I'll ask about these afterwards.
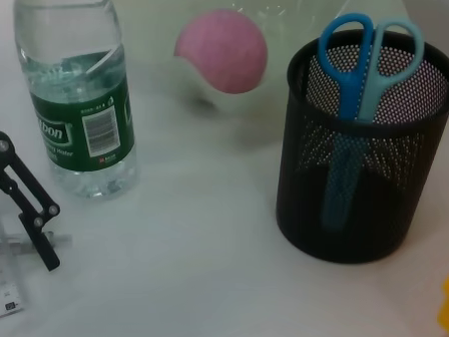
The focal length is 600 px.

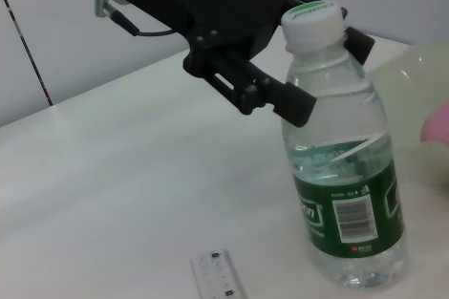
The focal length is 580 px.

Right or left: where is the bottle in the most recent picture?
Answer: right
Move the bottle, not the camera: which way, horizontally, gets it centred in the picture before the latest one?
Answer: right
